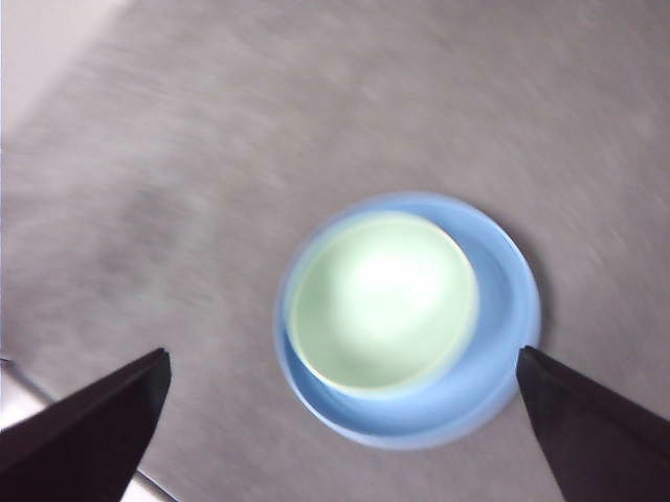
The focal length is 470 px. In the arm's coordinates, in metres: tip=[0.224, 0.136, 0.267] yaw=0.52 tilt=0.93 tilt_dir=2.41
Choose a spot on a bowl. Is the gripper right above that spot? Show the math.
Bowl: pixel (382, 299)
Where the gripper would land: (478, 453)
Gap right in the picture ~ -0.060 m
Gap up in the picture ~ 0.116 m
Picture right, in the arm's axes = (cos(yaw), sin(yaw)) = (cos(0.52), sin(0.52)) = (0.868, 0.497)
Picture up, in the arm's axes = (-sin(yaw), cos(yaw)) = (-0.497, 0.868)
Move = gap right * picture right + gap up * picture up = -0.060 * (0.868, 0.497) + 0.116 * (-0.497, 0.868) = (-0.110, 0.071) m
Target = tip + move = (0.224, 0.136) + (-0.110, 0.071) = (0.114, 0.207) m
Length of the move = sqrt((-0.110)**2 + 0.071**2) = 0.131 m
Lined up (within 0.02 m)? 0.131 >= 0.02, so no
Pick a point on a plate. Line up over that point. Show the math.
Plate: pixel (503, 357)
Where the gripper would land: (478, 453)
Gap right in the picture ~ 0.025 m
Gap up in the picture ~ 0.063 m
Picture right, in the arm's axes = (cos(yaw), sin(yaw)) = (cos(0.52), sin(0.52)) = (0.868, 0.497)
Picture up, in the arm's axes = (-sin(yaw), cos(yaw)) = (-0.497, 0.868)
Move = gap right * picture right + gap up * picture up = 0.025 * (0.868, 0.497) + 0.063 * (-0.497, 0.868) = (-0.010, 0.067) m
Target = tip + move = (0.224, 0.136) + (-0.010, 0.067) = (0.214, 0.203) m
Length of the move = sqrt((-0.010)**2 + 0.067**2) = 0.068 m
Already lined up (within 0.02 m)? 0.068 >= 0.02, so no
